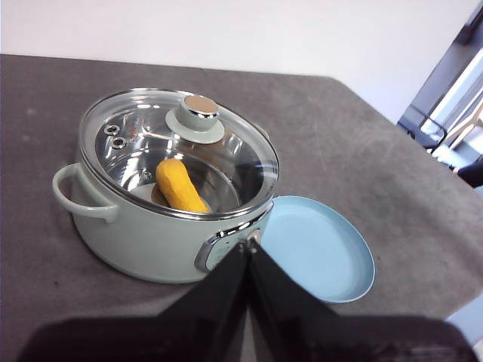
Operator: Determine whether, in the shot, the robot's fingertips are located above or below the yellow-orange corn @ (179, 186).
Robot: below
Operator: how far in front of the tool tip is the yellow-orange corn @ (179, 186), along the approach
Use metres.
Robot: 0.295
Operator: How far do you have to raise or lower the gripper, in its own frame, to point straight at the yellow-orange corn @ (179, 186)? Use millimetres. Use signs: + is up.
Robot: -89
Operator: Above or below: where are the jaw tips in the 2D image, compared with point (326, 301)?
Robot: above
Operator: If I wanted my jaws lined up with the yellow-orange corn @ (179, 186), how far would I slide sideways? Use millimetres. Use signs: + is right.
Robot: -86
